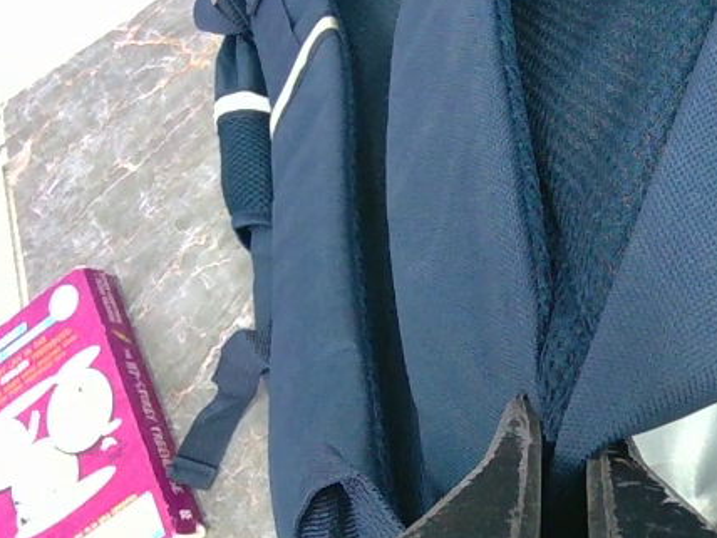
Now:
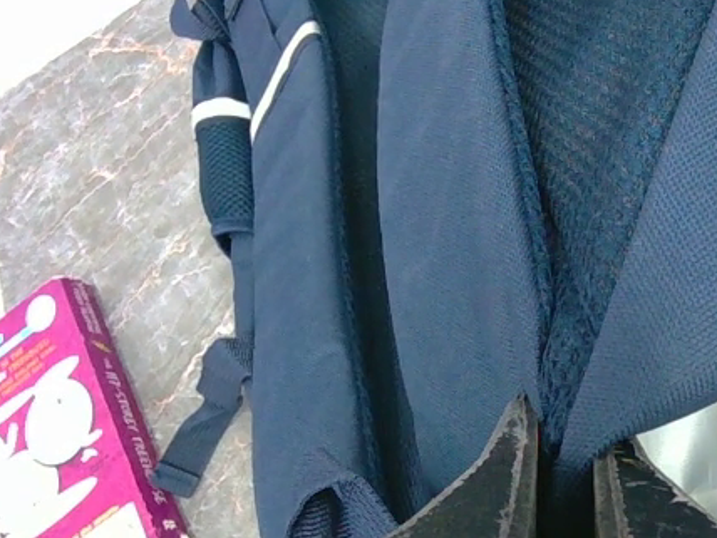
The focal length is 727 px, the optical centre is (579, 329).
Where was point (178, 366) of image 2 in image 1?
[196, 357]
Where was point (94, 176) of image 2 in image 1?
[118, 168]
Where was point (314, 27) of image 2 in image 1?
[331, 22]
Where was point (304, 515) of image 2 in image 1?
[311, 510]
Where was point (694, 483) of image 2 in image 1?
[707, 481]
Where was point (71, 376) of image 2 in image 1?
[92, 365]
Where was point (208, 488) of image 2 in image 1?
[224, 479]
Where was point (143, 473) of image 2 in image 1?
[160, 463]
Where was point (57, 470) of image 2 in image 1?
[77, 457]
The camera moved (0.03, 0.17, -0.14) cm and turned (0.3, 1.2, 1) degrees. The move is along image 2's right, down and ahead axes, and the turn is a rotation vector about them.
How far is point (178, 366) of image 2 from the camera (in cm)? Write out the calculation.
Match in image 1: (196, 357)
Lens distortion: small
Without the rotation = (196, 357) rotated by (-0.3, -1.2, -1) degrees = (177, 368)
Disparity in y = 368 - 366 = 2 px, too small to triangulate
Depth: about 44.7 cm
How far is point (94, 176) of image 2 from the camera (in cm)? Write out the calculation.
Match in image 1: (118, 168)
Lens distortion: small
Without the rotation = (118, 168) rotated by (-0.3, -1.2, -1) degrees = (94, 178)
Disparity in y = 178 - 176 = 2 px, too small to triangulate
Depth: about 50.1 cm
